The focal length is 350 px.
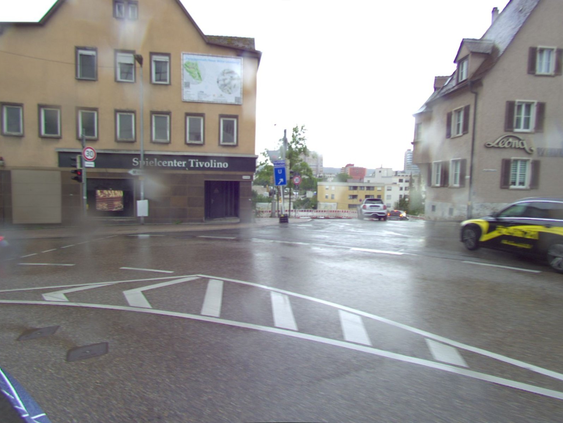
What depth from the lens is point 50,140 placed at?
1791 cm

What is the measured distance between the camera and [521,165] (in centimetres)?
2038

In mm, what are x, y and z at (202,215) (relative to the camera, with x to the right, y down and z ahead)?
(-4296, 194, 19323)

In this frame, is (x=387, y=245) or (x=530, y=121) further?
(x=530, y=121)

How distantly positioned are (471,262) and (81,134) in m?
18.5

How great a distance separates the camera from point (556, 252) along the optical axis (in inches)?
266

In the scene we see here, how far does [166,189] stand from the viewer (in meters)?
18.9

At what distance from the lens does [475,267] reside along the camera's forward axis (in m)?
7.33

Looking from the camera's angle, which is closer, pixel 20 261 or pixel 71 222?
pixel 20 261

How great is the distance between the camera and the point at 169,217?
62.5ft

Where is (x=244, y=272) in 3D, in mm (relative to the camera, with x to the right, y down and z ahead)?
(-2064, 3257, 19408)

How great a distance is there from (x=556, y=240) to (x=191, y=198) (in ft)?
52.9

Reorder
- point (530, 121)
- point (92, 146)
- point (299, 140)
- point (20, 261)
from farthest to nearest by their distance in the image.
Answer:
point (299, 140) > point (530, 121) > point (92, 146) > point (20, 261)

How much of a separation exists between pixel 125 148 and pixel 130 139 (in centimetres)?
61

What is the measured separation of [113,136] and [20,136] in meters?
4.42

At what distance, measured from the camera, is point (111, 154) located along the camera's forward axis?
18.2m

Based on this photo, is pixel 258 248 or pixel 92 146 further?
pixel 92 146

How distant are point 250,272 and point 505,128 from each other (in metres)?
16.6

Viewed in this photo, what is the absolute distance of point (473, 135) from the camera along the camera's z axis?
2056cm

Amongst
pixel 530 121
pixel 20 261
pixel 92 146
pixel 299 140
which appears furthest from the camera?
pixel 299 140

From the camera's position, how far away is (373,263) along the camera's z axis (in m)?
7.99

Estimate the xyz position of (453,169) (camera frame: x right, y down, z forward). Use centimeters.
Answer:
(1142, -270, 2310)

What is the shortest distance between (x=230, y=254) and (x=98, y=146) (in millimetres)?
12702
